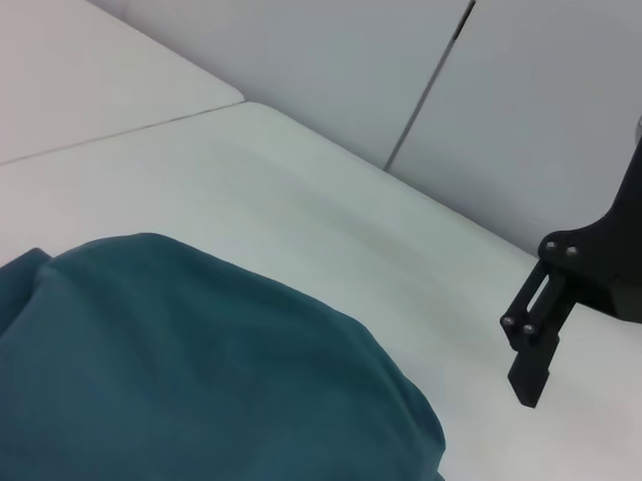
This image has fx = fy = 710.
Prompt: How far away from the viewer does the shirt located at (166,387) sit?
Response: I'd estimate 29.8 cm.

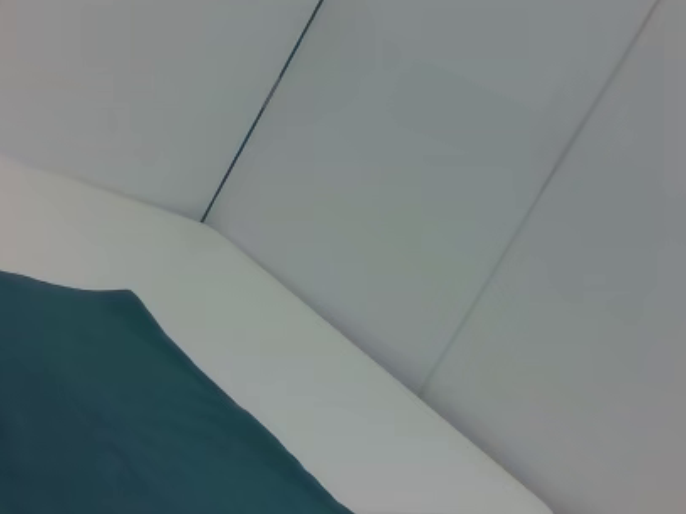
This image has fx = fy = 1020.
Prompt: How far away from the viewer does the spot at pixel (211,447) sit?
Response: I'd estimate 63.6 cm.

